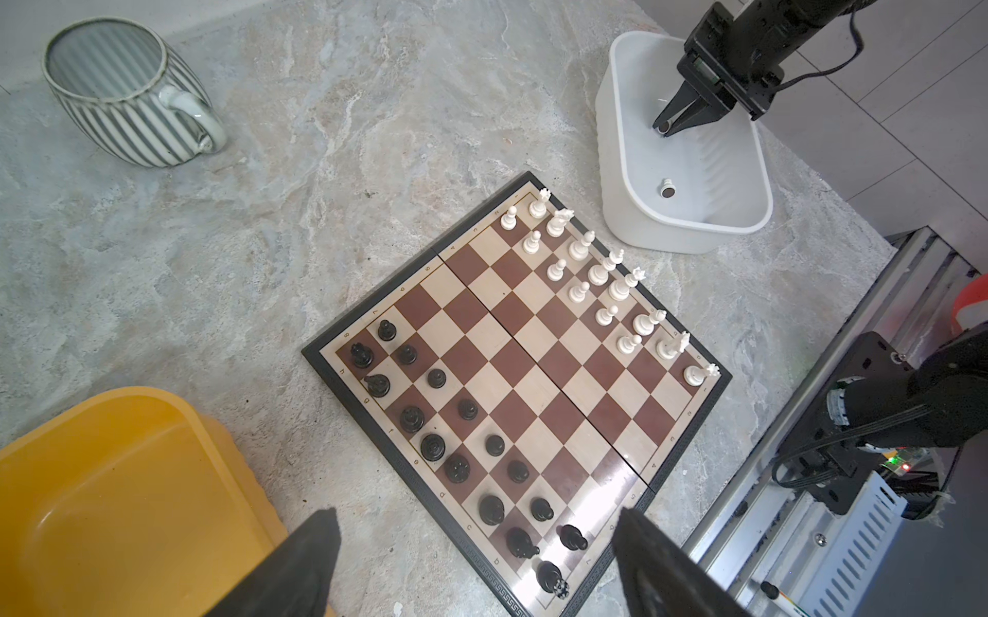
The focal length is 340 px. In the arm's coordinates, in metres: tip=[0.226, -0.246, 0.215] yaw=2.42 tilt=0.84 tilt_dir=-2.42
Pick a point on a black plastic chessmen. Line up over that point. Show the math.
Black plastic chessmen: pixel (433, 446)
Where the gripper would land: (439, 490)
Error right in the picture ≈ -0.007 m
Error up in the picture ≈ 0.030 m
Picture right, in the arm's axes = (cos(yaw), sin(yaw)) = (cos(2.42), sin(2.42)) = (-0.751, 0.661)
Picture up, in the arm's axes = (-sin(yaw), cos(yaw)) = (-0.661, -0.751)
Move = error right * picture right + error up * picture up = -0.007 * (-0.751, 0.661) + 0.030 * (-0.661, -0.751) = (-0.015, -0.027) m
Target = tip + move = (0.226, -0.246) + (-0.015, -0.027) = (0.211, -0.273) m
Length of the move = sqrt((-0.015)^2 + (-0.027)^2) = 0.031 m
Lined up to begin with (within 0.02 m)? 0.031 >= 0.02, so no
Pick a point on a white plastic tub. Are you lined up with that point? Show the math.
White plastic tub: pixel (631, 224)
Where the gripper would land: (439, 490)
Error right in the picture ≈ 0.188 m
Error up in the picture ≈ 0.233 m
Picture right, in the arm's axes = (cos(yaw), sin(yaw)) = (cos(2.42), sin(2.42)) = (-0.751, 0.661)
Picture up, in the arm's axes = (-sin(yaw), cos(yaw)) = (-0.661, -0.751)
Move = error right * picture right + error up * picture up = 0.188 * (-0.751, 0.661) + 0.233 * (-0.661, -0.751) = (-0.295, -0.051) m
Target = tip + move = (0.226, -0.246) + (-0.295, -0.051) = (-0.069, -0.297) m
Length of the move = sqrt((-0.295)^2 + (-0.051)^2) = 0.299 m
Lined up (within 0.02 m)? 0.299 >= 0.02, so no
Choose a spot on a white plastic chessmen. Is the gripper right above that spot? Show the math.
White plastic chessmen: pixel (603, 270)
Where the gripper would land: (439, 490)
Error right in the picture ≈ 0.157 m
Error up in the picture ≈ 0.186 m
Picture right, in the arm's axes = (cos(yaw), sin(yaw)) = (cos(2.42), sin(2.42)) = (-0.751, 0.661)
Picture up, in the arm's axes = (-sin(yaw), cos(yaw)) = (-0.661, -0.751)
Move = error right * picture right + error up * picture up = 0.157 * (-0.751, 0.661) + 0.186 * (-0.661, -0.751) = (-0.241, -0.036) m
Target = tip + move = (0.226, -0.246) + (-0.241, -0.036) = (-0.015, -0.282) m
Length of the move = sqrt((-0.241)^2 + (-0.036)^2) = 0.244 m
Lined up (within 0.02 m)? 0.244 >= 0.02, so no
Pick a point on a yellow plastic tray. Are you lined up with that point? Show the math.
Yellow plastic tray: pixel (107, 481)
Where the gripper would land: (439, 490)
Error right in the picture ≈ -0.245 m
Error up in the picture ≈ 0.009 m
Picture right, in the arm's axes = (cos(yaw), sin(yaw)) = (cos(2.42), sin(2.42)) = (-0.751, 0.661)
Picture up, in the arm's axes = (-sin(yaw), cos(yaw)) = (-0.661, -0.751)
Move = error right * picture right + error up * picture up = -0.245 * (-0.751, 0.661) + 0.009 * (-0.661, -0.751) = (0.178, -0.169) m
Target = tip + move = (0.226, -0.246) + (0.178, -0.169) = (0.404, -0.415) m
Length of the move = sqrt(0.178^2 + (-0.169)^2) = 0.245 m
Lined up (within 0.02 m)? 0.245 >= 0.02, so no
